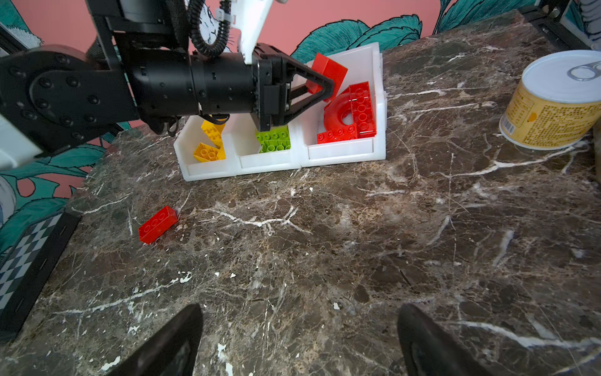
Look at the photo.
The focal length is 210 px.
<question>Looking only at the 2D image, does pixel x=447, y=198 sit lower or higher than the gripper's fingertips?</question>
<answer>higher</answer>
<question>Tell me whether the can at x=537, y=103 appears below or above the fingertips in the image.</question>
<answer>above</answer>
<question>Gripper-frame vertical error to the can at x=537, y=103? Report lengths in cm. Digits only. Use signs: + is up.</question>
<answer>+6.8</answer>
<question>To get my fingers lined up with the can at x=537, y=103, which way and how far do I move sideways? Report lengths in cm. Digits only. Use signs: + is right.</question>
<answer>+24.7</answer>
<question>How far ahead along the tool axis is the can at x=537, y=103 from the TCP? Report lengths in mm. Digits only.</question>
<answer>173</answer>
